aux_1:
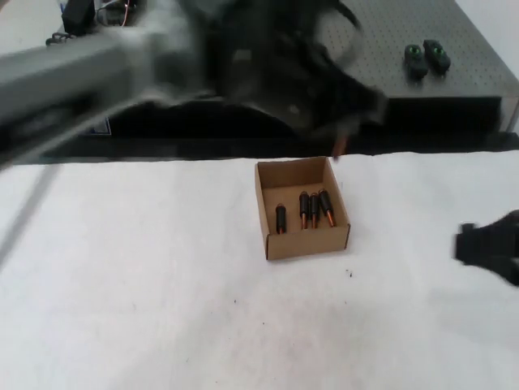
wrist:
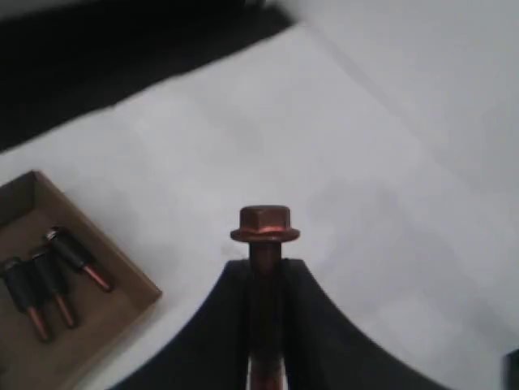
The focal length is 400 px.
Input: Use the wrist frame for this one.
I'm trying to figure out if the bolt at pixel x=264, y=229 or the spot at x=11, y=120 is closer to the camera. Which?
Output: the bolt at pixel x=264, y=229
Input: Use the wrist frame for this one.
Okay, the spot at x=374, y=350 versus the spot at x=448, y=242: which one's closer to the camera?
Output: the spot at x=374, y=350
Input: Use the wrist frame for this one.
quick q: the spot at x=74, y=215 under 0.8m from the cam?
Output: yes
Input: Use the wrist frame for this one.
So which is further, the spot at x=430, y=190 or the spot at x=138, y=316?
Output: the spot at x=430, y=190
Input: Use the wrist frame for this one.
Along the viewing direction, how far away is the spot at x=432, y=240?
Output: 0.539m
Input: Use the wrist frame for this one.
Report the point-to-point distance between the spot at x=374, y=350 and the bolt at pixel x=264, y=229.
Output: 0.042m
